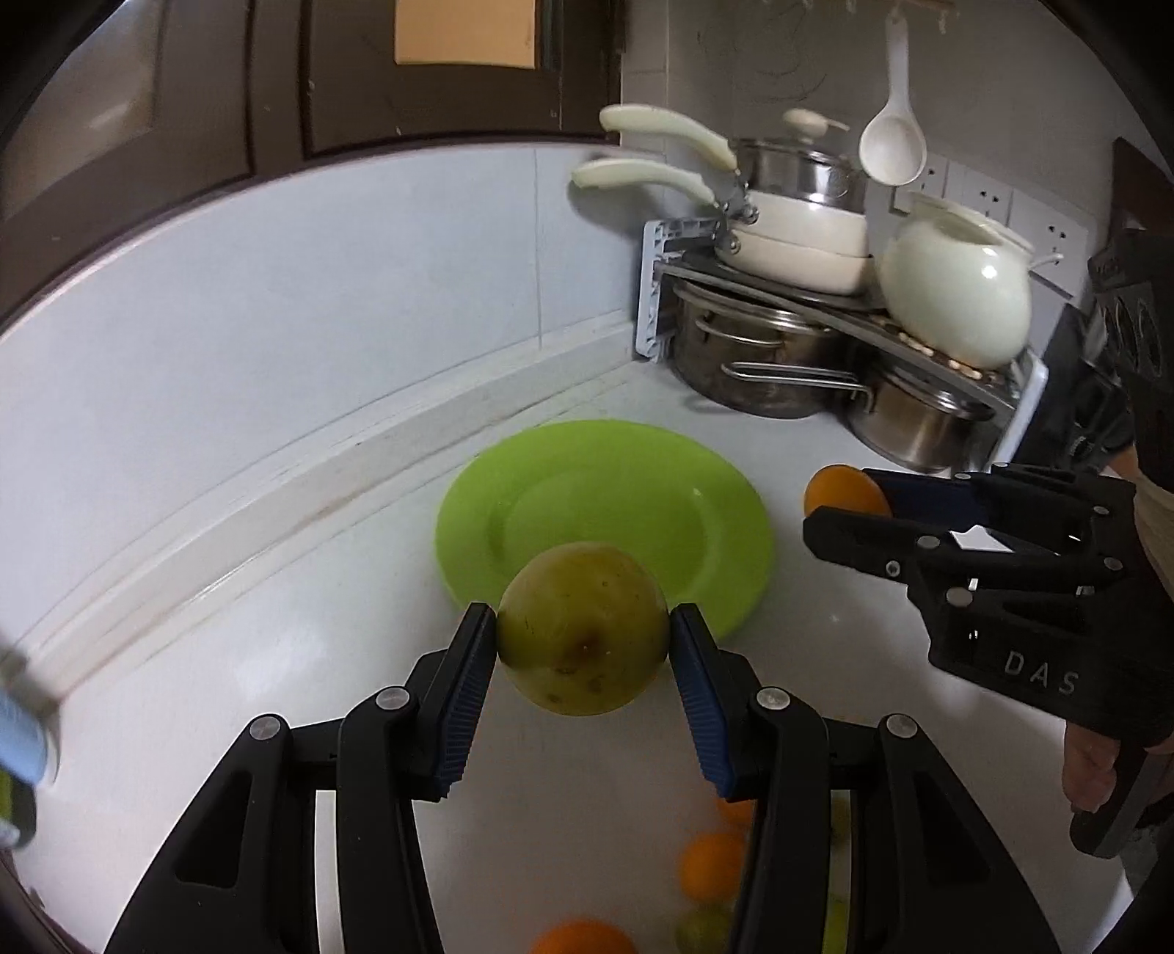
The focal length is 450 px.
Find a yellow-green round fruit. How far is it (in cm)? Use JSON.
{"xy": [585, 614], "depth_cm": 9.8}
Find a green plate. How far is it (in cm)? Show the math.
Pixel: (637, 488)
Opposite edges: (444, 501), (772, 542)
Size in the image = sqrt((772 - 444)**2 + (542 - 501)**2) = 331 px
Real size ~ 22.1 cm
Distance = focal length * real size / size in the image = 450 * 22.1 / 331 = 30.0 cm
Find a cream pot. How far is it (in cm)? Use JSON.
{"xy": [943, 282], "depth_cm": 23.2}
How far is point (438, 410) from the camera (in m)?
0.349
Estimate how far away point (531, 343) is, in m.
0.405
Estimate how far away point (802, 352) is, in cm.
36.4
